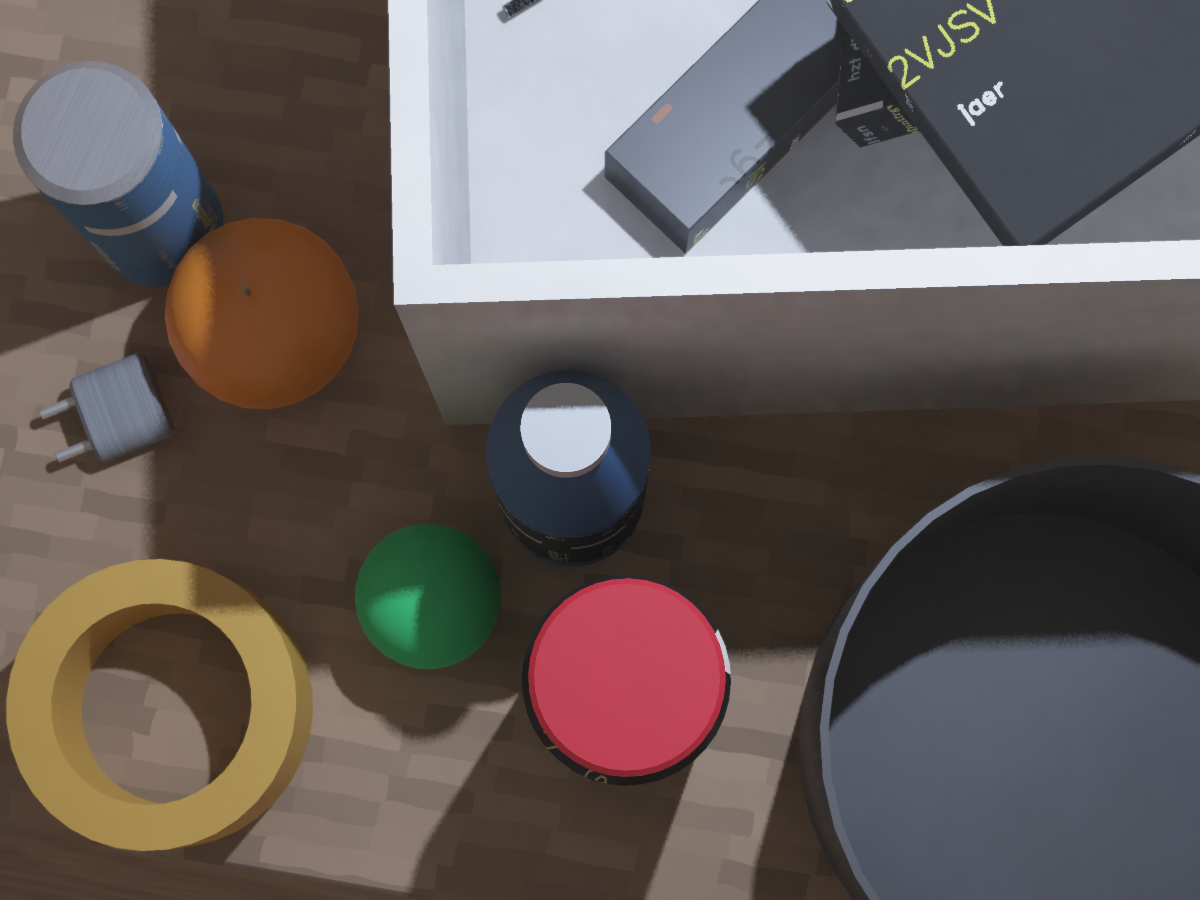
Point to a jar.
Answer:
(626, 680)

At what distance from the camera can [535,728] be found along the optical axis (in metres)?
0.725

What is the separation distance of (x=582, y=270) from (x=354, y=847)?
11.79 inches

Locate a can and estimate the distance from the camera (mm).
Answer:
(115,169), 754 mm

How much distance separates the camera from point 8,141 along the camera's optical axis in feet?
2.936

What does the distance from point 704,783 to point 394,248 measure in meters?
0.293

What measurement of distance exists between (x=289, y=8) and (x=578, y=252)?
16.2cm

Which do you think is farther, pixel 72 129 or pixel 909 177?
pixel 909 177

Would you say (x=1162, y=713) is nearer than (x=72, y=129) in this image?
No

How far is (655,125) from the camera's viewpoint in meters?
0.854

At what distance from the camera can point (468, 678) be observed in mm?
860

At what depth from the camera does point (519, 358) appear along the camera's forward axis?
747 mm

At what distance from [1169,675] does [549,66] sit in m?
0.356

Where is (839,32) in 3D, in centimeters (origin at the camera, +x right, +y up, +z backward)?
(9.6, 16.8, -86.0)

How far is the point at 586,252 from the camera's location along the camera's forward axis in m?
0.884

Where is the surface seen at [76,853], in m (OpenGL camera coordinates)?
(-0.394, -0.304, -1.611)

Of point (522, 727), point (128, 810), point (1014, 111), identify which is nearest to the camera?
point (1014, 111)

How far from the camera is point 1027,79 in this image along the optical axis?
0.736m

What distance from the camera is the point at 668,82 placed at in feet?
2.938
